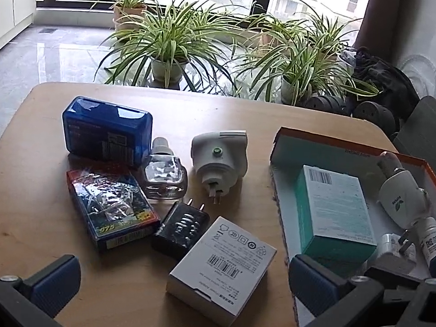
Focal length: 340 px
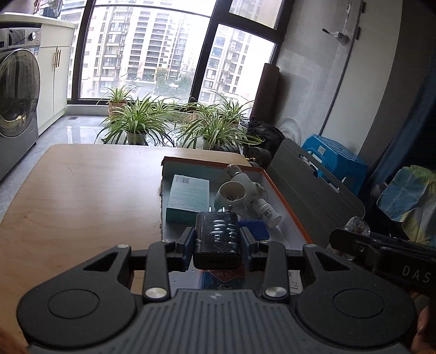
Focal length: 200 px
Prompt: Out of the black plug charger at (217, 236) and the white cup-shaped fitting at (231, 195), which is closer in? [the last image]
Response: the black plug charger

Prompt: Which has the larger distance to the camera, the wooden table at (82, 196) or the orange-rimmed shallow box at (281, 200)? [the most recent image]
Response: the orange-rimmed shallow box

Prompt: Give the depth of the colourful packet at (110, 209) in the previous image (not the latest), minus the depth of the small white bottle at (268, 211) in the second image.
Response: -3.2in

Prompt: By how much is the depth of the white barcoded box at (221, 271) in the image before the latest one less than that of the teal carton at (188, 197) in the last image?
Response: 3.6in

